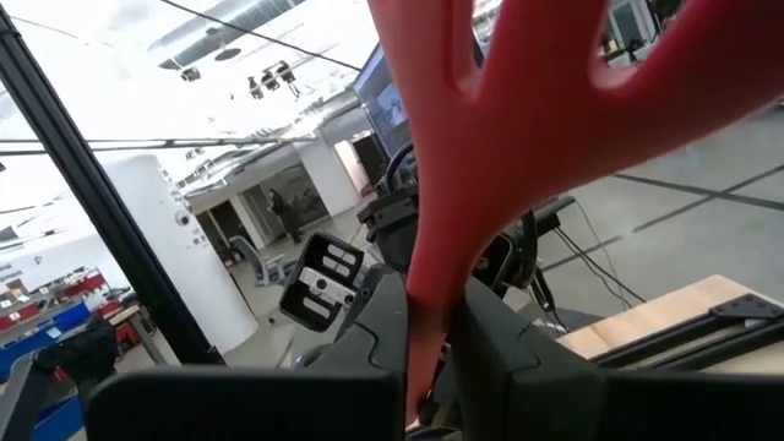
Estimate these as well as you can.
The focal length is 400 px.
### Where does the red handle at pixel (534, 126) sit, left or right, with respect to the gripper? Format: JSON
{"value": "right"}

